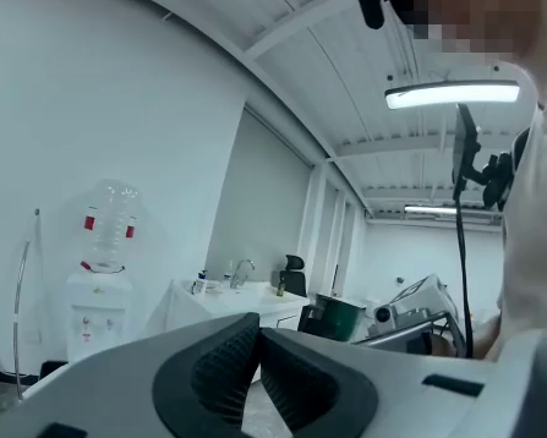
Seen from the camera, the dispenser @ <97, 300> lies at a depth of 22 inches.
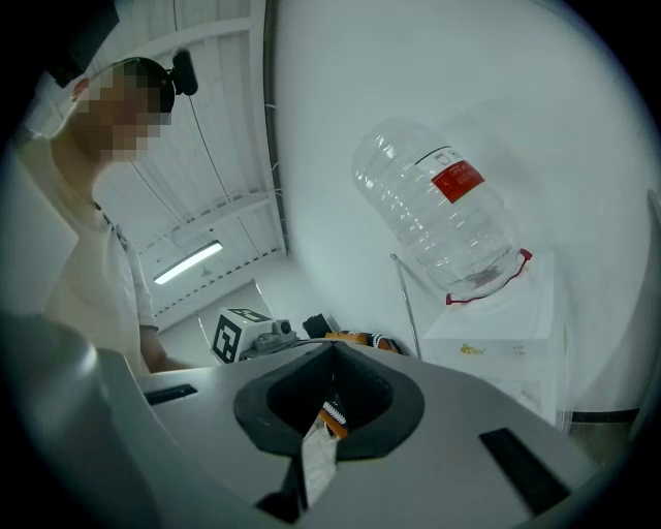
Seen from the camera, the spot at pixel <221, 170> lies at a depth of 57 inches.
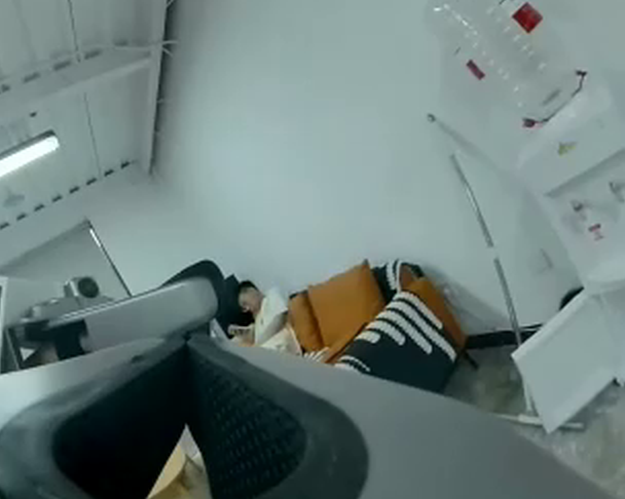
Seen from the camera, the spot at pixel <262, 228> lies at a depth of 101 inches.
